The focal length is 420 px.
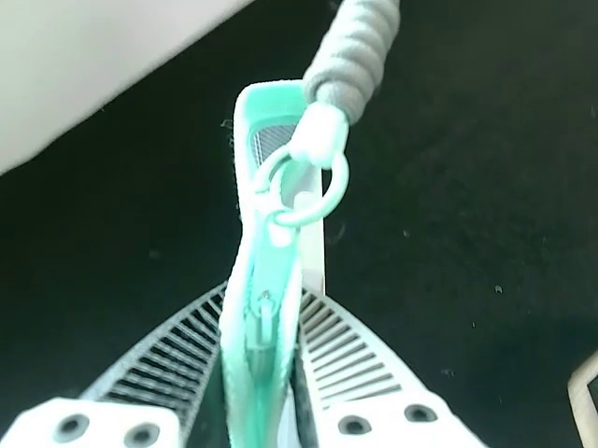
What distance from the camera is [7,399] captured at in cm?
38.2

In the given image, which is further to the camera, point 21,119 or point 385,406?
point 21,119

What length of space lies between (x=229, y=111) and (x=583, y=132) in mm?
353

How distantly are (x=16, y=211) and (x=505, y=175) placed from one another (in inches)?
20.59

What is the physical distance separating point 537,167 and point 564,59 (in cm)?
13.6

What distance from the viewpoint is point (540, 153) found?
0.375 metres

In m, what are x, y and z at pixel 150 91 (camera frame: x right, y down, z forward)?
(-0.186, -0.167, 0.531)

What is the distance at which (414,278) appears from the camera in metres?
0.348

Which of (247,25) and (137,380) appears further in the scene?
(247,25)

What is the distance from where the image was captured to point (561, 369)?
0.296 metres

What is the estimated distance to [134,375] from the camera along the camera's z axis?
0.090 m

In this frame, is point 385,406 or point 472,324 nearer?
point 385,406

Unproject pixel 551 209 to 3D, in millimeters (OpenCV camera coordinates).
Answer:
(208, -12, 349)

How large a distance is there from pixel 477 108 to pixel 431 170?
0.084 metres

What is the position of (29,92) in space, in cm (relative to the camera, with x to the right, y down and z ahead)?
(-29.0, -14.2, 45.5)

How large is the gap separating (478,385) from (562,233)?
0.140 meters

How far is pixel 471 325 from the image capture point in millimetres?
321

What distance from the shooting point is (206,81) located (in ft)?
1.695

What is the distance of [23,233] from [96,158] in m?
0.115

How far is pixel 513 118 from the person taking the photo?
0.398 m

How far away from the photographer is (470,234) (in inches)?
13.95

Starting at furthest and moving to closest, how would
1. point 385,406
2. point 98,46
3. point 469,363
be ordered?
point 98,46 > point 469,363 > point 385,406

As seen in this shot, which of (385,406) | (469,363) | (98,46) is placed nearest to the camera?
(385,406)
